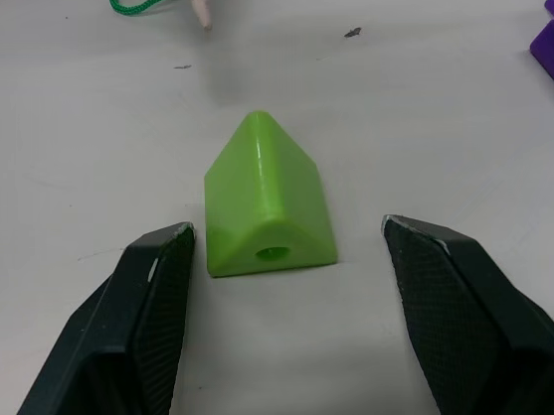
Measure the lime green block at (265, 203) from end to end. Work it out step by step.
Real size ≈ 3.9 cm
Endpoints: (255, 111), (273, 270)
Size in pixels = √((273 − 255)² + (270 − 111)²) = 160 px
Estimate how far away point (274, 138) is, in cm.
9.1
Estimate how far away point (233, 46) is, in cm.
14.7
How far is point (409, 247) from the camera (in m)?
0.087
